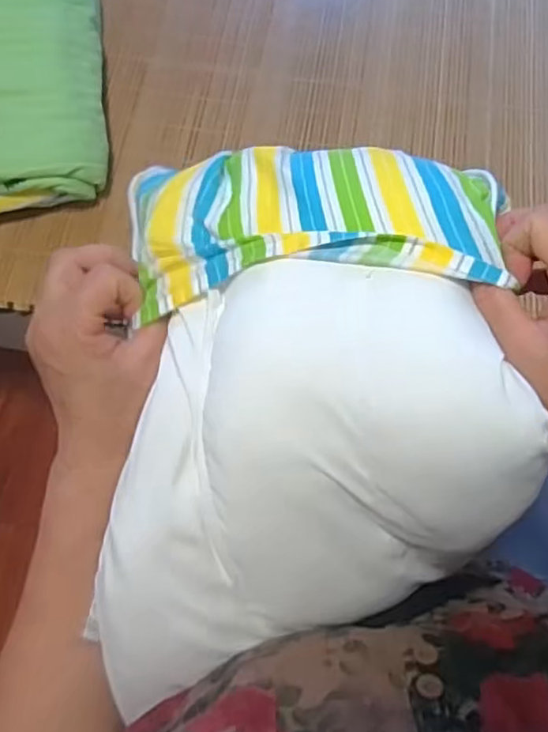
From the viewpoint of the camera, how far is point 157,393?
351 mm

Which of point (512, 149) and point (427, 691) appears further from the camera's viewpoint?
point (512, 149)

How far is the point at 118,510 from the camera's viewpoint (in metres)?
0.360

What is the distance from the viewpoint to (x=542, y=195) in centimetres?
75.2

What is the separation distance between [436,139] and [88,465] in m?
0.621

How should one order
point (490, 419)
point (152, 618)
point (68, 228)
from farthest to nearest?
point (68, 228), point (152, 618), point (490, 419)

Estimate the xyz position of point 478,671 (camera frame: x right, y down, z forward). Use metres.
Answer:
(0.099, 0.143, 0.326)

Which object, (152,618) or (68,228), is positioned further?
(68,228)

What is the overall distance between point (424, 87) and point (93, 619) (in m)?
0.717

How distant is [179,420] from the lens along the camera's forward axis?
13.61 inches

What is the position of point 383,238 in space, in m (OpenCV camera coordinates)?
(0.056, -0.066, 0.311)

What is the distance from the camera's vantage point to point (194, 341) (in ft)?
1.136

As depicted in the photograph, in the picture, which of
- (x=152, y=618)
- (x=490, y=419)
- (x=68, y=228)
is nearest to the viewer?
(x=490, y=419)

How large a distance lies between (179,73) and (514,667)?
2.494 ft

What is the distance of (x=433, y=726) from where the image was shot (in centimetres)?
30.2

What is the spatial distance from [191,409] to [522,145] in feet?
2.101

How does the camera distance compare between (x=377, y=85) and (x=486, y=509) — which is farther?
(x=377, y=85)

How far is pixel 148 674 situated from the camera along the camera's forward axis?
0.385 meters

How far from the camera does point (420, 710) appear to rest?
0.312m

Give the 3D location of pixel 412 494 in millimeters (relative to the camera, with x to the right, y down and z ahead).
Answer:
(69, 61, 321)

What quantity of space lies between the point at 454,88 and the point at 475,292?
1.966ft

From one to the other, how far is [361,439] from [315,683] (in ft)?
0.393

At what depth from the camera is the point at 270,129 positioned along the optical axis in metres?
0.774
